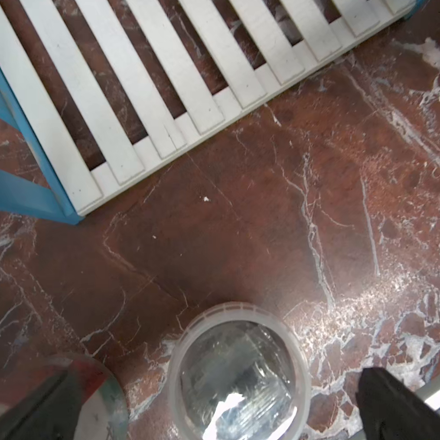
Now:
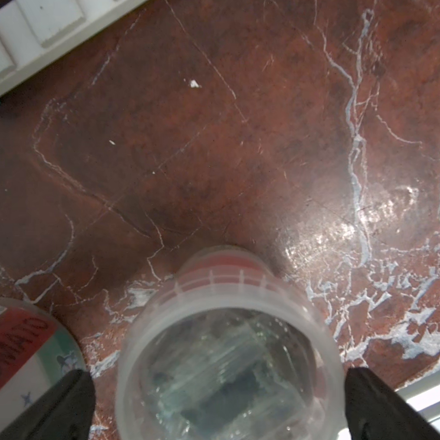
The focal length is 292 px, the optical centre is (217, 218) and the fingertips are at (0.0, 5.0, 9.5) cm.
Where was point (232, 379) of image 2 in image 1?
[240, 374]
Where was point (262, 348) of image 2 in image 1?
[258, 352]
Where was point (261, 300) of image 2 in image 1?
[255, 315]
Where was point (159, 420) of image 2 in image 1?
[195, 410]
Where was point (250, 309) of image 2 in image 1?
[248, 322]
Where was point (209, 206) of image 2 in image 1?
[218, 275]
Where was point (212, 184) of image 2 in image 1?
[219, 260]
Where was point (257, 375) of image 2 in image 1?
[255, 370]
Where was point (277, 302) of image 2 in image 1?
[266, 318]
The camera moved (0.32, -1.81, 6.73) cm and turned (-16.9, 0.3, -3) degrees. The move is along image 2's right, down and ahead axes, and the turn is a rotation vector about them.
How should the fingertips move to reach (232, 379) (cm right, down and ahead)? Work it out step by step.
Match in image 1: (240, 374)
Lens distortion: small
With the camera's turn undone = (240, 374) rotated by (16.9, -0.3, 3) degrees = (231, 277)
Shift in y = 277 - 379 = -102 px
Pixels from centre = 277 - 218 = 59 px
Depth = (focal length * move down - pixels from centre * move ahead) / shift = (292 * (-1.81) - 59 * 6.73) / (-102) = (-528.52 - 397.07) / (-102) = -925.59 / (-102) = 9.1 cm
Right of the camera ~ 0.4 cm
Down from the camera ~ 4.7 cm
From the fingertips = (right, down, depth) - fingertips = (0.4, 4.7, 9.1) - (0.0, 5.0, 9.5) = (0.4, -0.3, -0.4) cm
Would closing now pinch that exact spot? yes
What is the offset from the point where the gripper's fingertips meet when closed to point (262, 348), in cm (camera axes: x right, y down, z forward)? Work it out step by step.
Match in image 1: (258, 352)
Lens distortion: small
With the camera's turn undone = (258, 352) rotated by (16.9, -0.3, 3) degrees = (249, 259)
Shift in y = 259 - 348 = -89 px
Pixels from centre = 259 - 218 = 41 px
Depth = (focal length * move down - pixels from centre * move ahead) / shift = (292 * (-1.81) - 41 * 6.73) / (-89) = (-528.52 - 275.93) / (-89) = -804.45 / (-89) = 9.0 cm
Right of the camera ~ 1.4 cm
Down from the camera ~ 3.8 cm
From the fingertips = (right, down, depth) - fingertips = (1.4, 3.8, 9.0) - (0.0, 5.0, 9.5) = (1.4, -1.2, -0.5) cm
Would closing now pinch that exact spot? maybe
